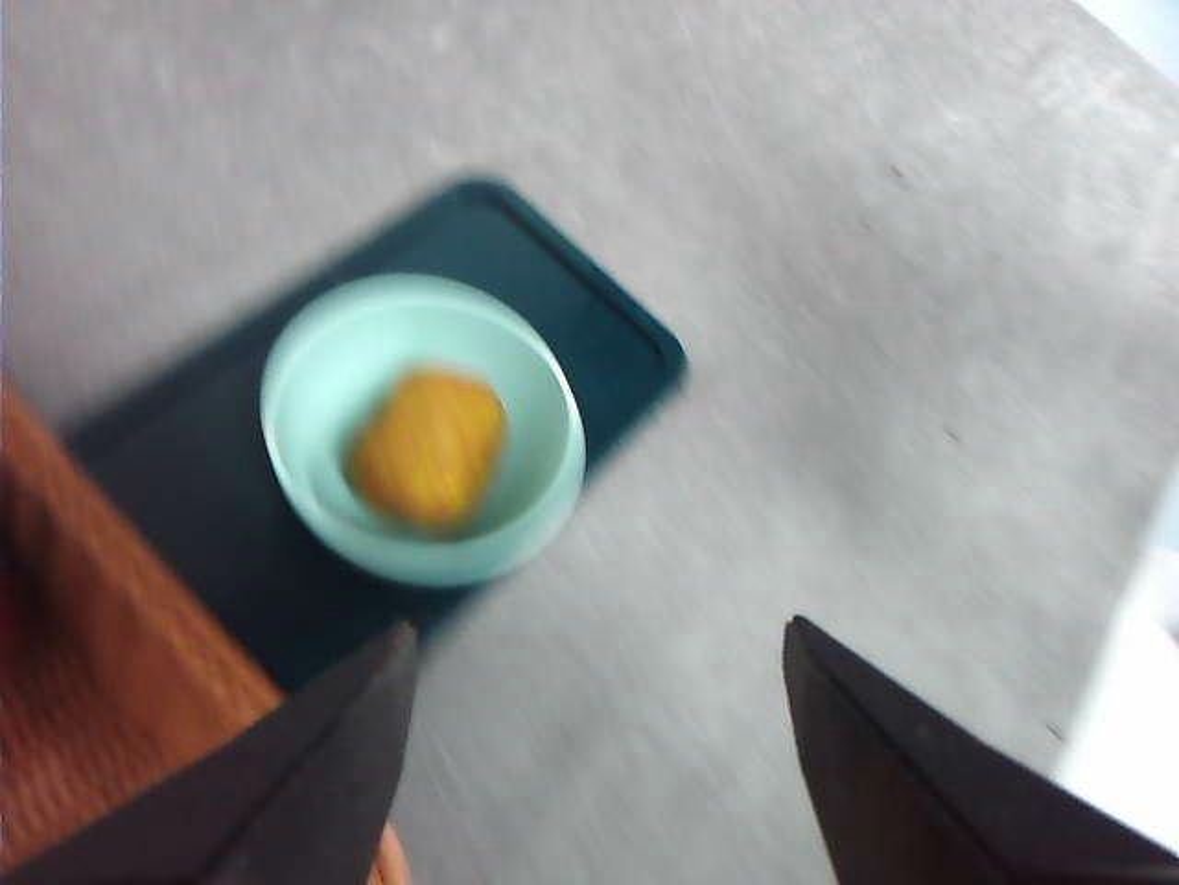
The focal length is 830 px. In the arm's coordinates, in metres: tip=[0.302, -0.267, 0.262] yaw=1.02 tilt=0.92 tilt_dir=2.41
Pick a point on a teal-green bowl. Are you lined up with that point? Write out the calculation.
Teal-green bowl: pixel (378, 327)
Going straight down, the gripper lands at: (463, 835)
Error right in the image: about -0.056 m
Error up in the image: about 0.191 m
Image right, in the arm's axes = (cos(yaw), sin(yaw)) = (cos(1.02), sin(1.02)) = (0.523, 0.852)
Image up, in the arm's axes = (-sin(yaw), cos(yaw)) = (-0.852, 0.523)
Move = error right * image right + error up * image up = -0.056 * (0.523, 0.852) + 0.191 * (-0.852, 0.523) = (-0.192, 0.052) m
Goal = tip + move = (0.302, -0.267) + (-0.192, 0.052) = (0.110, -0.215) m
Distance to move = sqrt((-0.192)^2 + 0.052^2) = 0.199 m
Lined up (within 0.02 m)? 0.199 >= 0.02, so no
